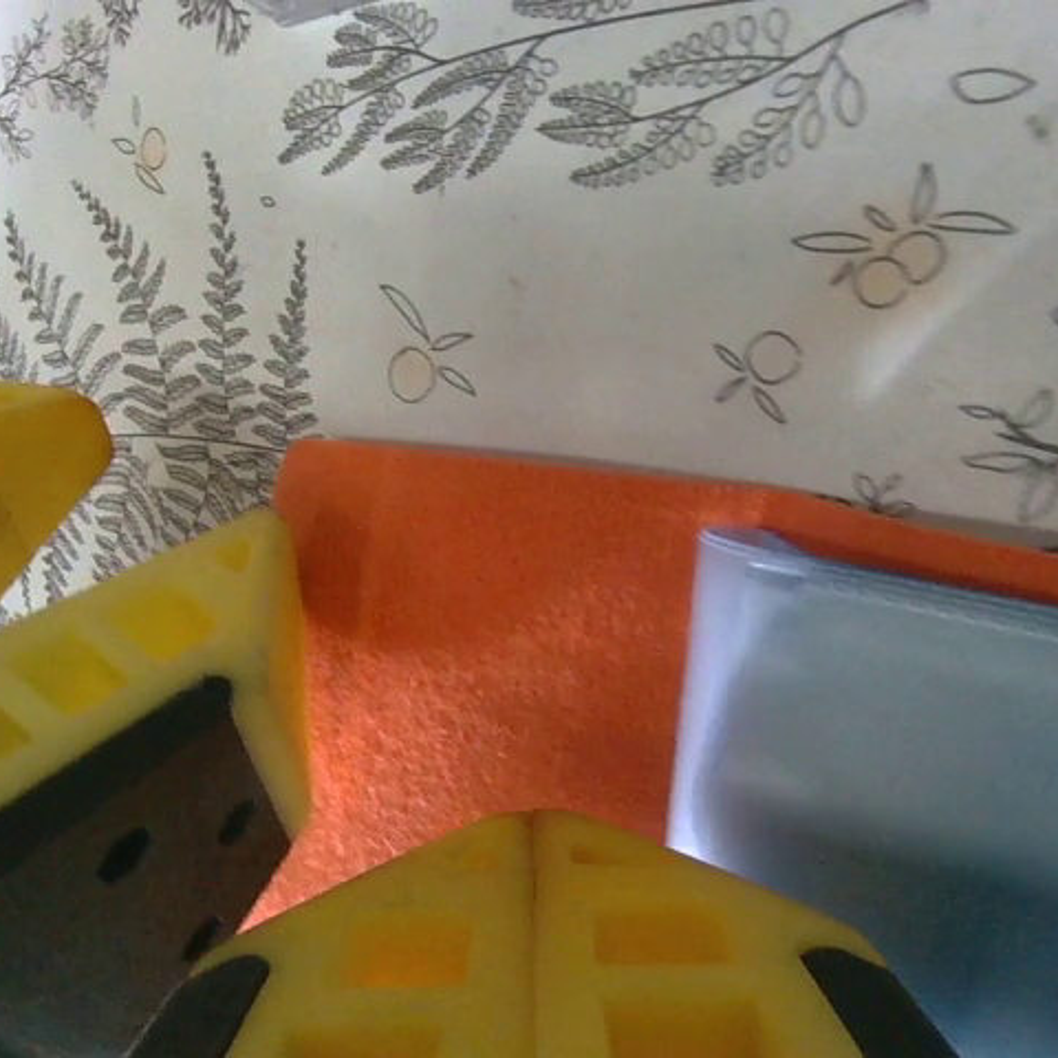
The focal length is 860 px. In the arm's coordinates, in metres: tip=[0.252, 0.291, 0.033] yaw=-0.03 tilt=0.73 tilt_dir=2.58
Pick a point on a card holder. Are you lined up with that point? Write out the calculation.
Card holder: pixel (472, 640)
Spot straight below the gripper: (603, 811)
Offset right in the picture ~ -0.021 m
Offset up in the picture ~ 0.019 m
Picture right, in the arm's axes = (cos(yaw), sin(yaw)) = (cos(-0.03), sin(-0.03)) = (1.000, -0.030)
Picture up, in the arm's axes = (-sin(yaw), cos(yaw)) = (0.030, 1.000)
Move = offset right * picture right + offset up * picture up = -0.021 * (1.000, -0.030) + 0.019 * (0.030, 1.000) = (-0.020, 0.020) m
New position = tip + move = (0.252, 0.291) + (-0.020, 0.020) = (0.232, 0.311) m
Length of the move = sqrt((-0.020)**2 + 0.020**2) = 0.028 m
Lined up (within 0.02 m)? 0.028 >= 0.02, so no
